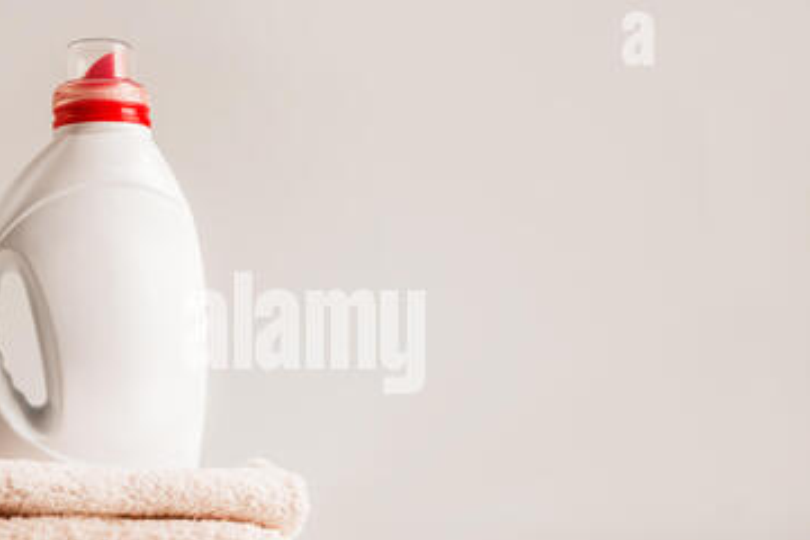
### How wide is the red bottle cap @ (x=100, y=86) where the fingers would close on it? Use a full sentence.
The red bottle cap @ (x=100, y=86) has a width of 0.07m.

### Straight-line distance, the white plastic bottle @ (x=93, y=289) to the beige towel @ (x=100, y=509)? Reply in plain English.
Straight-line distance, the white plastic bottle @ (x=93, y=289) to the beige towel @ (x=100, y=509): 0.18m.

